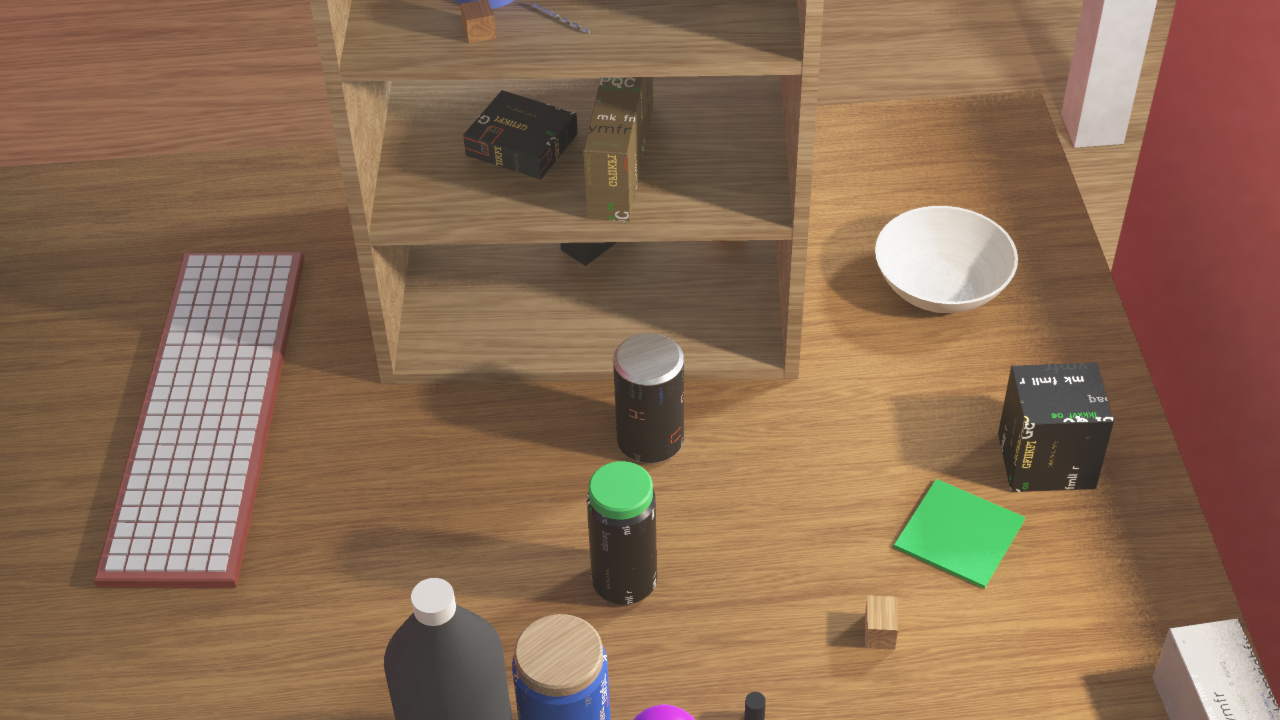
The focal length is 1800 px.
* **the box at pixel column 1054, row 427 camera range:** 5.4ft
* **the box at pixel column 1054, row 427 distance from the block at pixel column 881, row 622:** 0.8ft
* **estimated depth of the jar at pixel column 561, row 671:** 4.6ft
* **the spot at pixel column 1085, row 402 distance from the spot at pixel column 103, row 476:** 3.1ft
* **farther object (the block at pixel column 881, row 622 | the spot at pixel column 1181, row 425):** The spot at pixel column 1181, row 425
